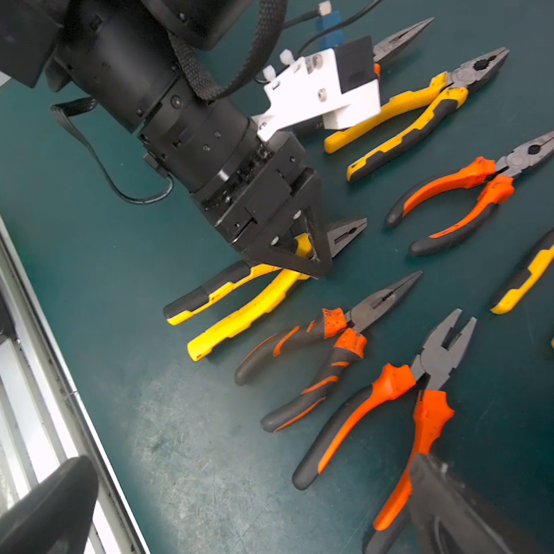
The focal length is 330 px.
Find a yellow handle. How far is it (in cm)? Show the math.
Position in the image: (410, 100)
Endpoints: (323, 144), (447, 82)
Span in the image = sqrt((447 - 323)^2 + (144 - 82)^2) = 139 px
Physical span: about 12.2 cm
Distance from the camera = focal length * physical span / span in the image = 330 * 12.2 / 139 = 29.0 cm
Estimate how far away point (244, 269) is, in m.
0.281
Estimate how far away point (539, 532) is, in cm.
20.0
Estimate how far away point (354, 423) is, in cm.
23.7
